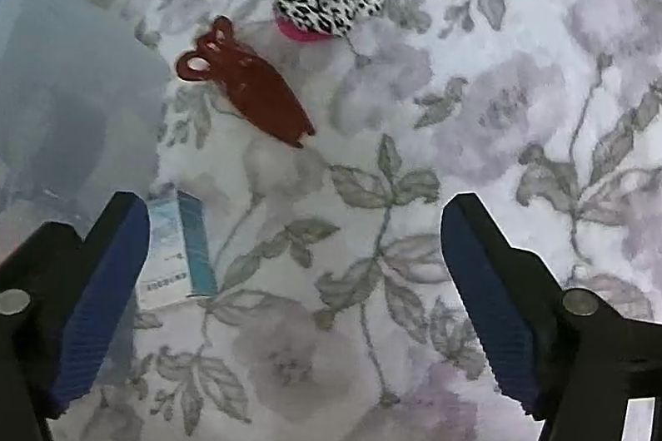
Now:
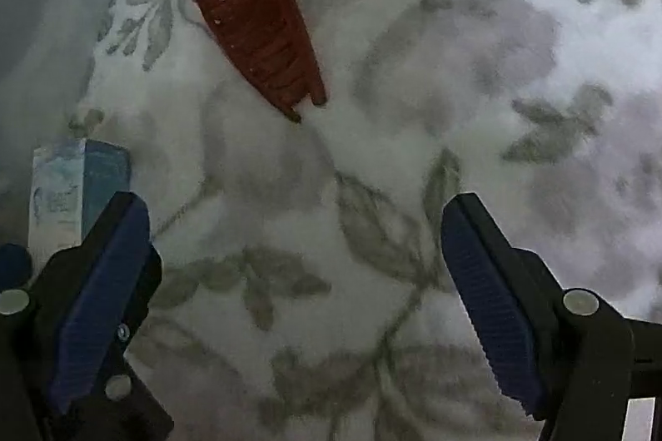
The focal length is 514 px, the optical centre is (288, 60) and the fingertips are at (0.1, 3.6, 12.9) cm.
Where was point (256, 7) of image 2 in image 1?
[264, 89]
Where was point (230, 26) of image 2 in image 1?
[252, 103]
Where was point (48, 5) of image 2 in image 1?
[110, 126]
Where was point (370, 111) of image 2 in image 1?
[339, 129]
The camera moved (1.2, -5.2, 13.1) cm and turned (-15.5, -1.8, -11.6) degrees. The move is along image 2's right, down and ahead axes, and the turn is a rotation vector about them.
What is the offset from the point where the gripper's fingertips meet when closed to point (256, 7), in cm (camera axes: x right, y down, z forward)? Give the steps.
Match in image 1: (264, 89)
Lens distortion: small
Without the rotation = (264, 89) rotated by (15.5, 1.8, 11.6) degrees = (289, -55)
Disparity in y = -55 - 7 = -62 px
Pixels from centre = -55 - 60 = -115 px
Depth = (focal length * move down - pixels from centre * move ahead) / disparity = (514 * (-5.2) - (-115) * 13.1) / (-62) = (-2672.8 - (-1506.5)) / (-62) = -1166.3 / (-62) = 18.8 cm
Right of the camera = (x - centre x) * depth / focal length = (256 - 288) * 18.8 / 514 = -1.2 cm
Down from the camera = (y - centre y) * depth / focal length = (7 - 60) * 18.8 / 514 = -1.9 cm
Offset = (right, down, depth) - fingertips = (-1.2, -1.9, 18.8) - (0.1, 3.6, 12.9) = (-1.3, -5.5, 5.9) cm
Between the fingers? no
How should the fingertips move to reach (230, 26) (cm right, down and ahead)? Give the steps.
Match in image 1: (252, 103)
Lens distortion: small
Without the rotation = (252, 103) rotated by (15.5, 1.8, 11.6) degrees = (274, -43)
Disparity in y = -43 - 26 = -69 px
Pixels from centre = -43 - 60 = -103 px
Depth = (focal length * move down - pixels from centre * move ahead) / disparity = (514 * (-5.2) - (-103) * 13.1) / (-69) = (-2672.8 - (-1349.3)) / (-69) = -1323.5 / (-69) = 19.2 cm
Right of the camera = (x - centre x) * depth / focal length = (230 - 288) * 19.2 / 514 = -2.2 cm
Down from the camera = (y - centre y) * depth / focal length = (26 - 60) * 19.2 / 514 = -1.3 cm
Offset = (right, down, depth) - fingertips = (-2.2, -1.3, 19.2) - (0.1, 3.6, 12.9) = (-2.3, -4.9, 6.3) cm
Between the fingers? no
